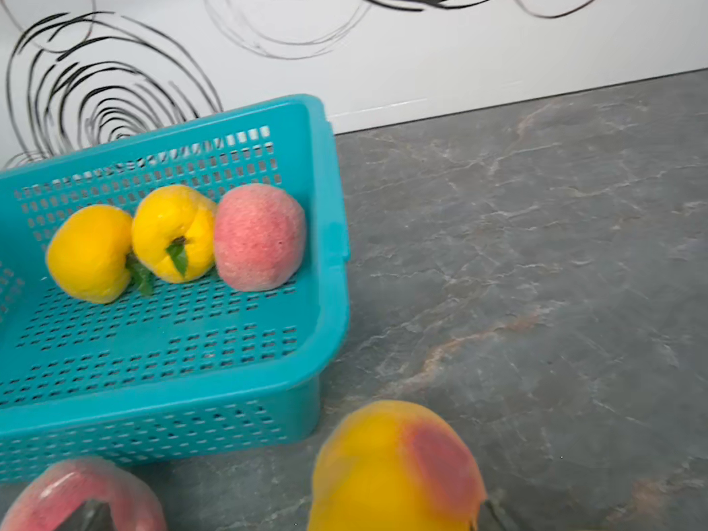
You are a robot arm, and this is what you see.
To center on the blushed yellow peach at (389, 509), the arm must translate right.
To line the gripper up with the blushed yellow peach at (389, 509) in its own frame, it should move 0.034 meters to the right and 0.075 meters down.
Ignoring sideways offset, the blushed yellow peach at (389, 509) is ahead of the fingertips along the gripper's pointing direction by 0.040 meters.
